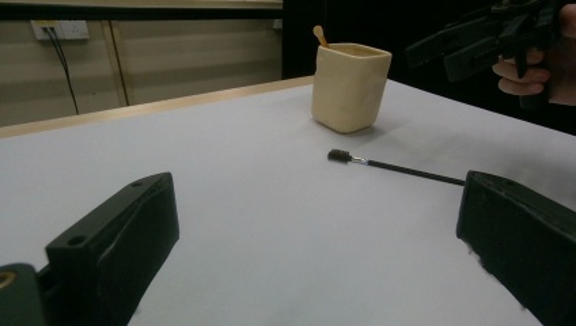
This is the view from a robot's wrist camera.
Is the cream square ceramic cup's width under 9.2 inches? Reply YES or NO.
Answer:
YES
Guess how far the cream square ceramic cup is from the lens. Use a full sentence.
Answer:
The cream square ceramic cup is at a depth of 14.6 inches.
